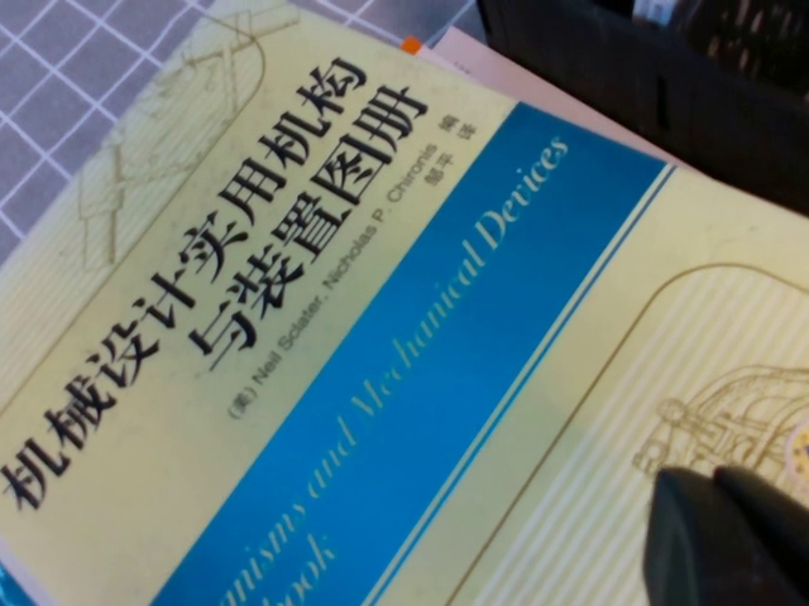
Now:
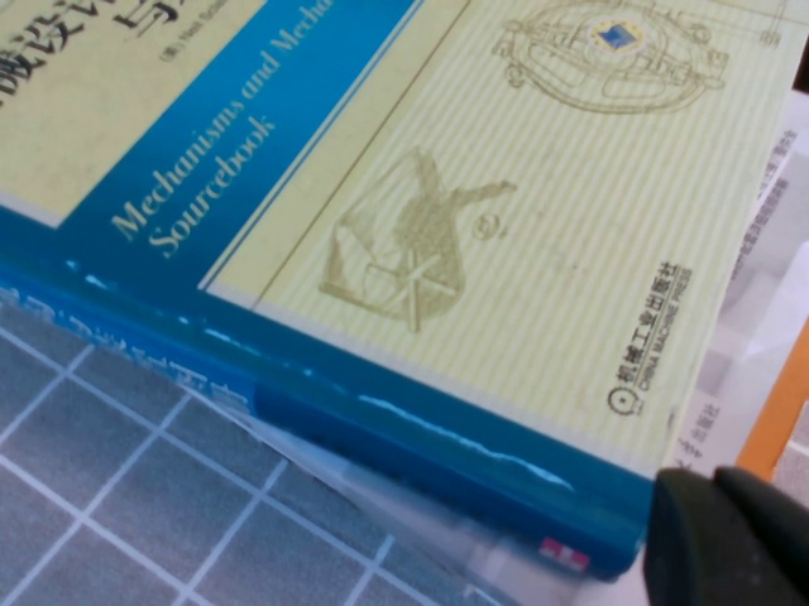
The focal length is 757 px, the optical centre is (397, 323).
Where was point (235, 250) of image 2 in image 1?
out of view
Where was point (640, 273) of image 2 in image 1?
out of view
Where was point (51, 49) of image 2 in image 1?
[123, 380]
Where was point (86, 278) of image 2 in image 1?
out of view
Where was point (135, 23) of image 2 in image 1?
[210, 346]
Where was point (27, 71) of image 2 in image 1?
[97, 413]
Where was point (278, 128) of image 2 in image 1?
[340, 561]
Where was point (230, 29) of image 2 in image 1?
[309, 370]
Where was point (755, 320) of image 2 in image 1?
out of view
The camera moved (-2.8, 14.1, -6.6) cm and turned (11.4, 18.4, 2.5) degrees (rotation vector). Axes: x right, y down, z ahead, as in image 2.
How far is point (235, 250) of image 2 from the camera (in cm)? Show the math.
Same point in image 1: out of view, so can't triangulate
Estimated depth ≈ 18.9 cm
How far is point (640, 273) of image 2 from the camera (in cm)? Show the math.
Same point in image 1: out of view, so can't triangulate
Estimated depth ≈ 18.3 cm
